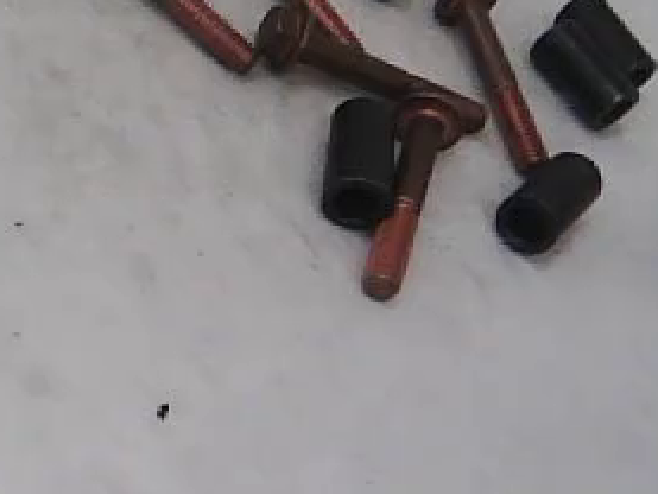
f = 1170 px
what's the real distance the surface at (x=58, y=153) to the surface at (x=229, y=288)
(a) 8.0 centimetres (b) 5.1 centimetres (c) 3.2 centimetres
b
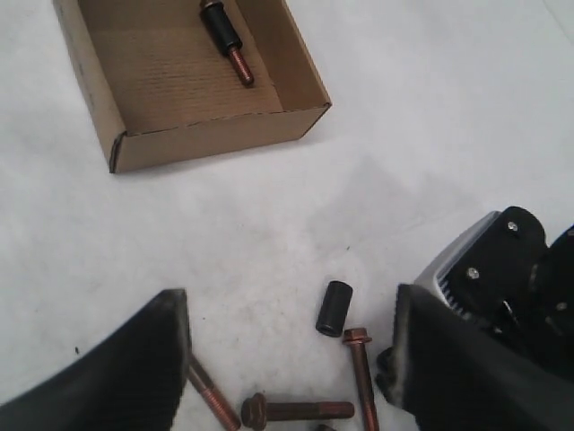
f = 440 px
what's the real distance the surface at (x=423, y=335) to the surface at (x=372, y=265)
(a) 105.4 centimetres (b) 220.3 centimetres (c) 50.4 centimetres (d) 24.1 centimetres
d
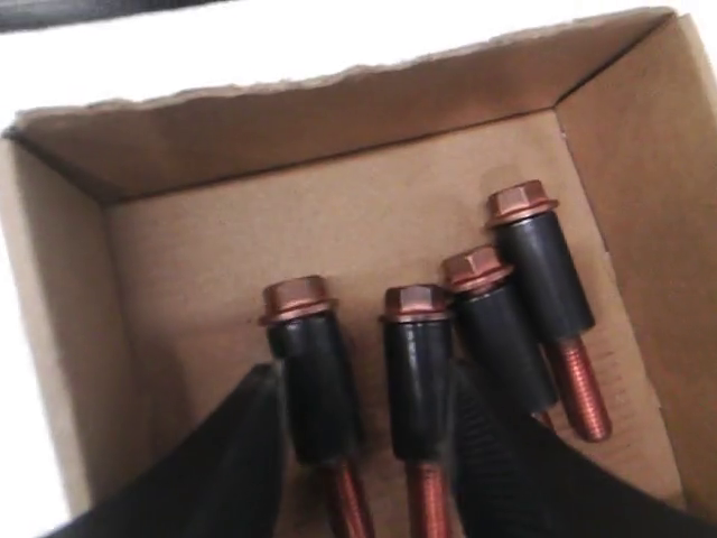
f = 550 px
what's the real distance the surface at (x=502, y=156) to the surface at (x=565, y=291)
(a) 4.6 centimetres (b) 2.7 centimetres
a
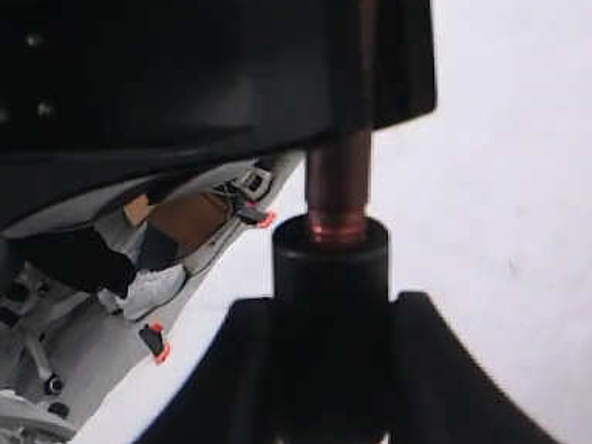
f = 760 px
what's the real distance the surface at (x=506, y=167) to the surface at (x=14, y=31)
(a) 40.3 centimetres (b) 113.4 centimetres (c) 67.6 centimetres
a
